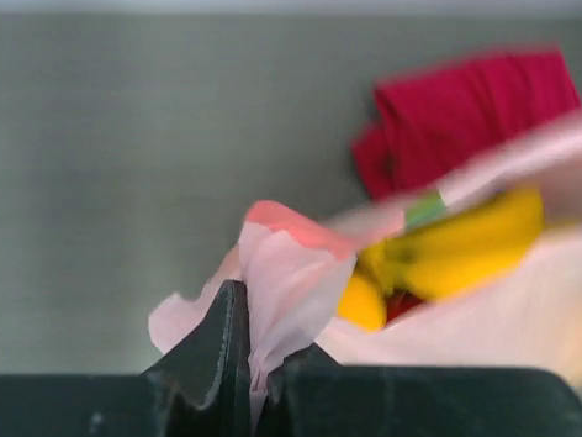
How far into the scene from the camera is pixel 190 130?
1.482ft

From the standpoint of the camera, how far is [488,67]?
481 millimetres

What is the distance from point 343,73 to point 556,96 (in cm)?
19.9

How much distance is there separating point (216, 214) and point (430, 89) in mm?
238

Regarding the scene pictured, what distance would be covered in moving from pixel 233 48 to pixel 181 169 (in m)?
0.129

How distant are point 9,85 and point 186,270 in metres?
0.233

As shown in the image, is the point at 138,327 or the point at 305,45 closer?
the point at 138,327

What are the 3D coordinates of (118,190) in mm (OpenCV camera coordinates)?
(-157, -25, 434)

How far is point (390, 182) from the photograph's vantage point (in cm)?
46.9

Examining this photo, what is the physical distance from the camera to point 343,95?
1.586 ft

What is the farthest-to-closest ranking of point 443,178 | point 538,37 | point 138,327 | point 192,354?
1. point 538,37
2. point 443,178
3. point 138,327
4. point 192,354

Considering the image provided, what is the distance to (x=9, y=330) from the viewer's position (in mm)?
403

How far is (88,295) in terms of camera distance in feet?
1.374

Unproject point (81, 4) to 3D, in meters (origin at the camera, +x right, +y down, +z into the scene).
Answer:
(-0.196, -0.201, 0.445)

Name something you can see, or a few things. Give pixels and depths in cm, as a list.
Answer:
- folded red cloth (469, 114): 48.1 cm

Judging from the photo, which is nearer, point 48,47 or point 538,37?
point 48,47

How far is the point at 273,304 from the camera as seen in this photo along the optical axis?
116mm

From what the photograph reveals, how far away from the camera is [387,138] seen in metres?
0.468
